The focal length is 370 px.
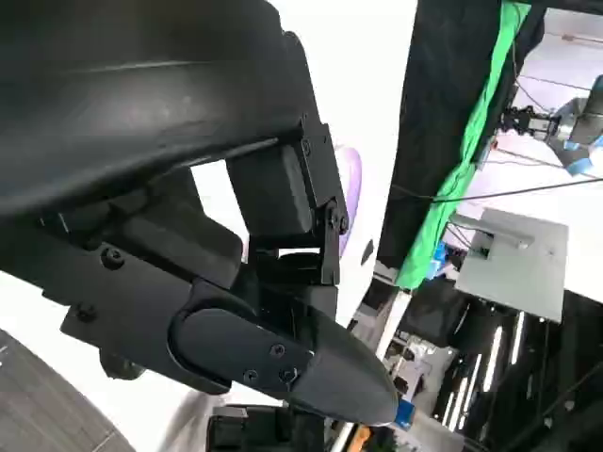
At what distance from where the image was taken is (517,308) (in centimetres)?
122.8

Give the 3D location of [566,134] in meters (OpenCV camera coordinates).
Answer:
(0.749, -0.270, 1.055)

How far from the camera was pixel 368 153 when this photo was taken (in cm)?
49.3

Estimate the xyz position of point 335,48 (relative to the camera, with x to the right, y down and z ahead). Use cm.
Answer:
(2.4, -14.7, 30.2)

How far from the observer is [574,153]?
3.894ft

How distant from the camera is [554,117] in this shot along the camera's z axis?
3.477 feet

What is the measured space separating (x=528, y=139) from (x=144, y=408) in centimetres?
190.9

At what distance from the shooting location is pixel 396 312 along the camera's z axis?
61.55 inches

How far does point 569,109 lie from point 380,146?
944mm

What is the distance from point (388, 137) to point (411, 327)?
2163 millimetres

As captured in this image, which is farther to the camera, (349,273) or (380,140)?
(349,273)

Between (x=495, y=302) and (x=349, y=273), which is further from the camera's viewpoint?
(x=495, y=302)

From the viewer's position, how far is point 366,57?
0.369 meters

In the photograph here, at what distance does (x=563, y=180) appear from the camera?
5.730 ft

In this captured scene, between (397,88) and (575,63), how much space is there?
5.202 ft

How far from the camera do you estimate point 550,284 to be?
1283 millimetres

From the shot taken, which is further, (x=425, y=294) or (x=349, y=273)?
(x=425, y=294)

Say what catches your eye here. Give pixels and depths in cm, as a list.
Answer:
- green cloth (472,142): 82.9 cm
